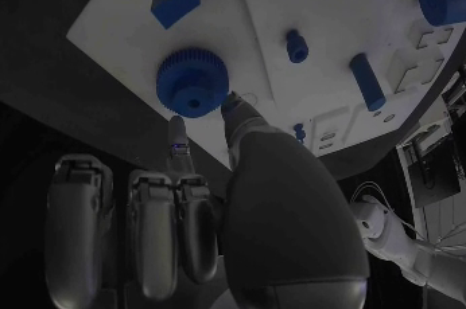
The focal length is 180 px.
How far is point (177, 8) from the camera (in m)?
0.075
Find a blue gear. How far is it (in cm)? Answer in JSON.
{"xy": [193, 81], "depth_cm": 12.9}
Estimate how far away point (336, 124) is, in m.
0.227
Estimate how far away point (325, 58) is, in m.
0.122
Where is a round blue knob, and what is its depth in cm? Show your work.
Pixel: (295, 46)
Endpoints: (297, 31), (297, 62)
Size in the image = 62 − 31 = 31 px
Real size ≈ 1.7 cm
Distance = focal length × real size / size in the image = 180 × 1.7 / 31 = 9.9 cm
